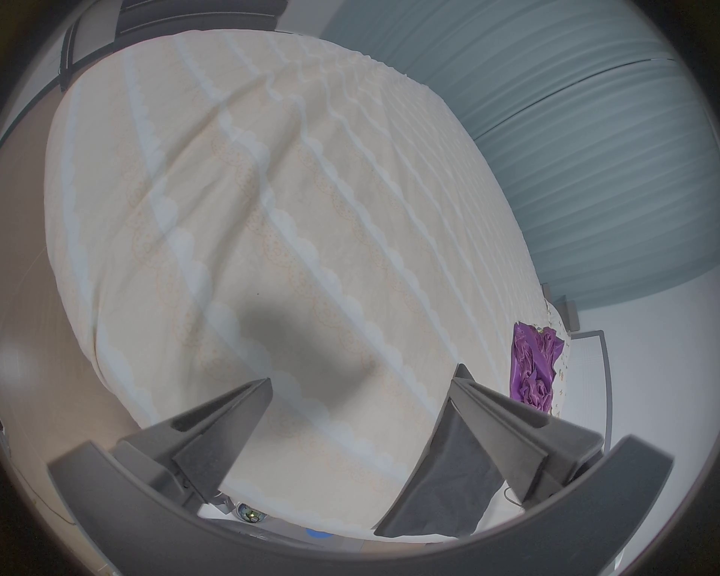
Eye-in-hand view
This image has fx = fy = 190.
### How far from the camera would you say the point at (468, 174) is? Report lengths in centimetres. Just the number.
47.2

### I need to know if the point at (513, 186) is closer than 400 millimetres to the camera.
no

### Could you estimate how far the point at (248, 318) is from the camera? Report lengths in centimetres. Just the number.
11.0

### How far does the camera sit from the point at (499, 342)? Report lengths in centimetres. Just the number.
33.8

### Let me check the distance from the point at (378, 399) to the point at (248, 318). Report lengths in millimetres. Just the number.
120

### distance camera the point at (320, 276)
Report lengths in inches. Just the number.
5.7

